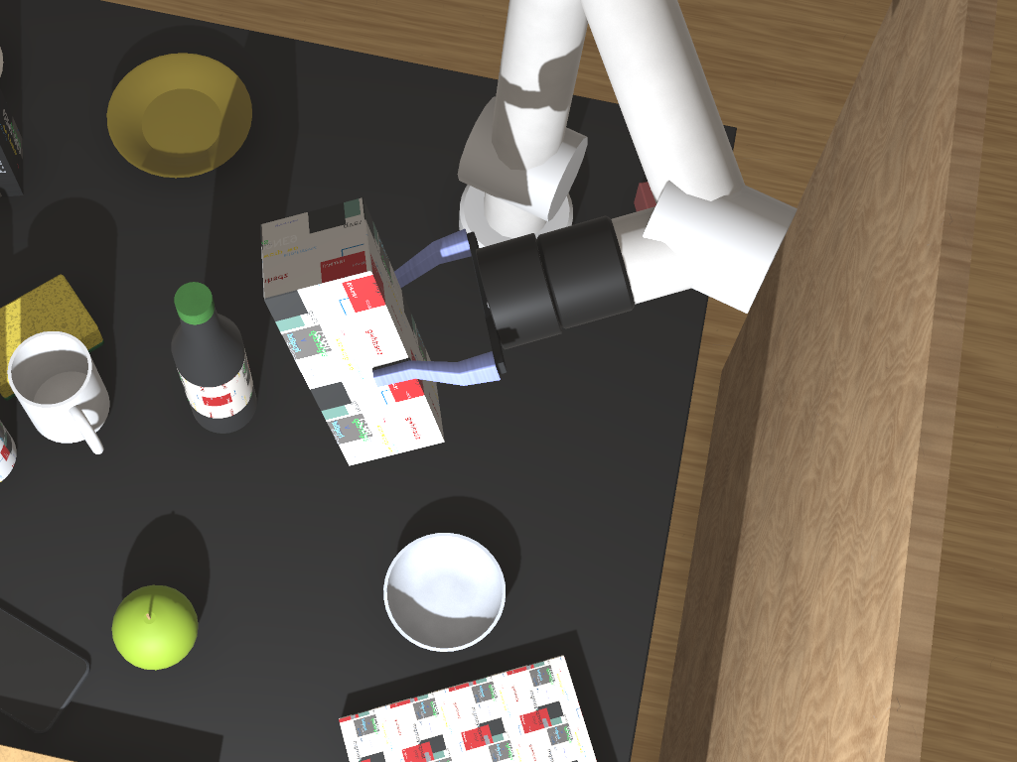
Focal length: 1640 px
| depth of the bowl at [444, 591] | 1.46 meters. |
| d(the bowl at [444, 591], the plate at [179, 115]) | 0.55 meters. |
| pixel [186, 98] depth | 1.64 meters. |
| depth to pixel [212, 80] | 1.64 meters. |
| est. distance the box at [349, 328] to the mug at [55, 380] | 0.48 meters. |
| camera depth of the plate at [179, 115] | 1.63 meters. |
